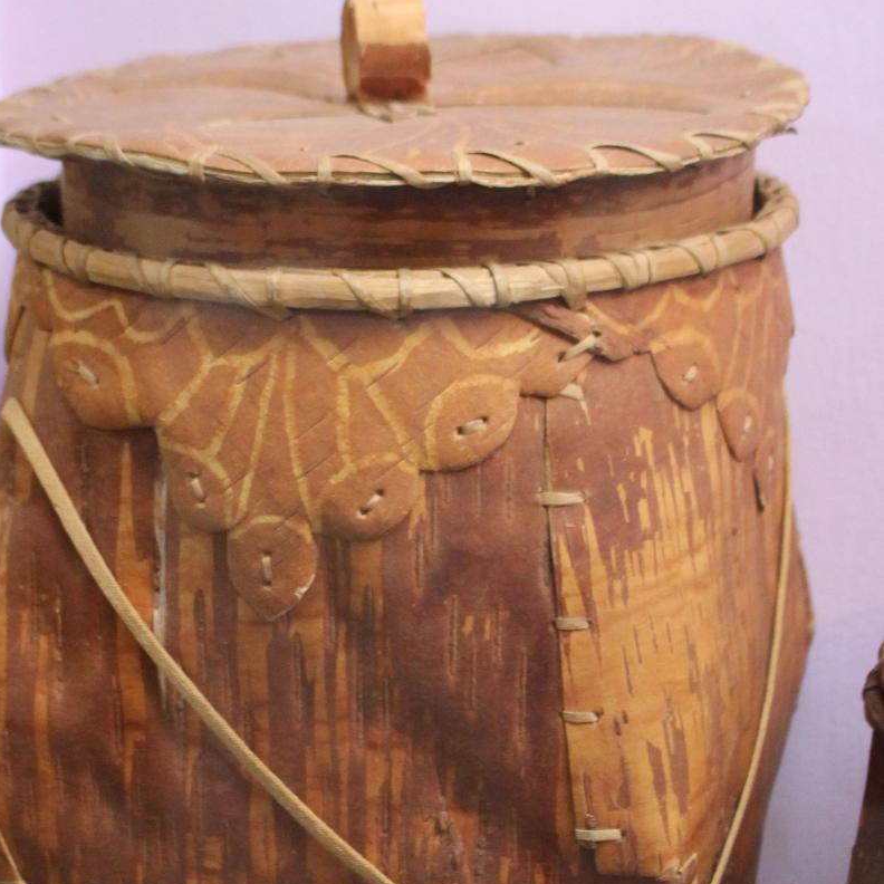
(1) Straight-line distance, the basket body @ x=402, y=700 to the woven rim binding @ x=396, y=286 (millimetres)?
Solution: 110
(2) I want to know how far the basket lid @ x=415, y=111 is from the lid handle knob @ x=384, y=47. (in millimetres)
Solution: 21
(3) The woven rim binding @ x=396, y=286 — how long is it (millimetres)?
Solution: 199
